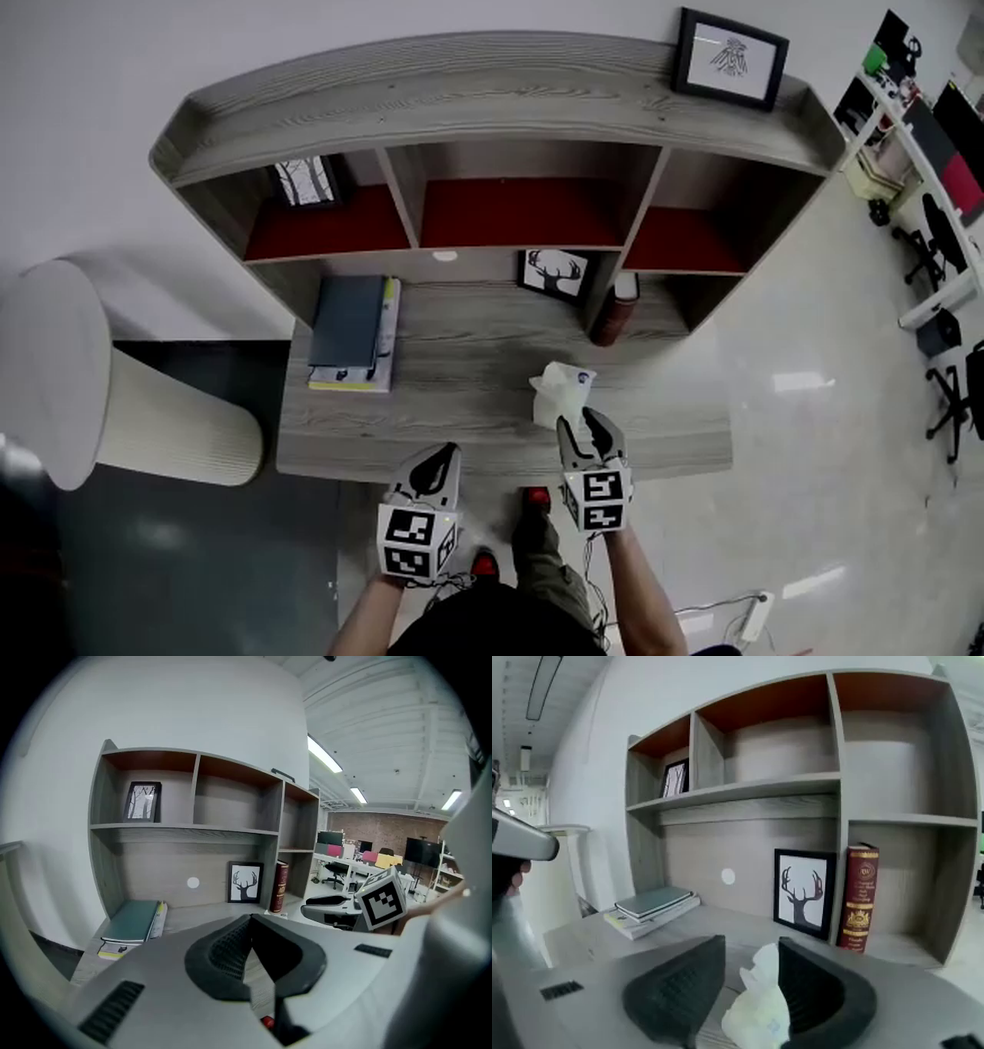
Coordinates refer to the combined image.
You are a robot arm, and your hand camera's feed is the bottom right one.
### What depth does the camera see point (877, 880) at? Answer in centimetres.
Roughly 31.8 cm from the viewpoint.

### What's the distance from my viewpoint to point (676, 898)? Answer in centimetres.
Around 53.3 cm.

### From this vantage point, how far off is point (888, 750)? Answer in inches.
It's about 10.4 in away.

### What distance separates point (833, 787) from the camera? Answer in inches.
Roughly 11.1 in.

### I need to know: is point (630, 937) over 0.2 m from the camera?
Yes

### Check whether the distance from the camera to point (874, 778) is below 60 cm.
Yes

